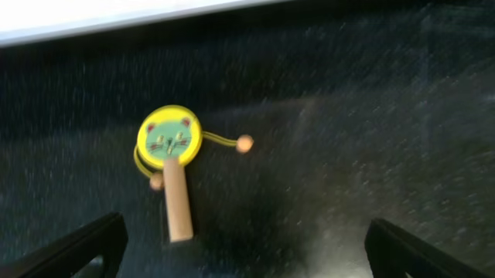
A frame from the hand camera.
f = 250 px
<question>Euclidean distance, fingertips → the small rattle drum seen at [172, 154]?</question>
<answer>Around 4.6 inches, I'd say.</answer>
